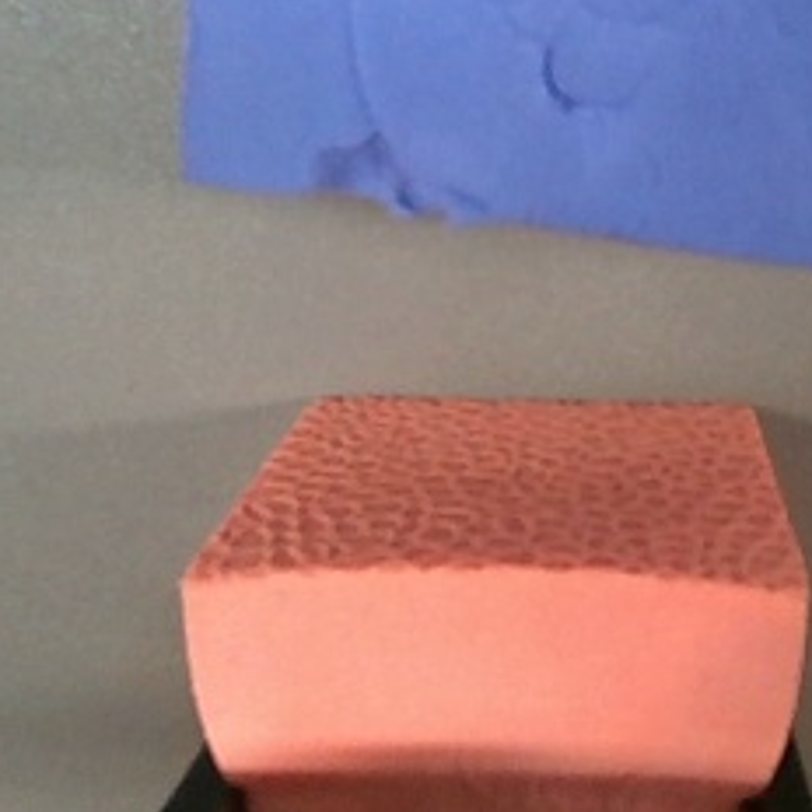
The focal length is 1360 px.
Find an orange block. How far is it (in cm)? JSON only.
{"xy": [498, 635], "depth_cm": 13.3}
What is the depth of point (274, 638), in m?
0.132
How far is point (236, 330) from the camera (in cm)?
18.0
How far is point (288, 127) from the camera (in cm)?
11.4
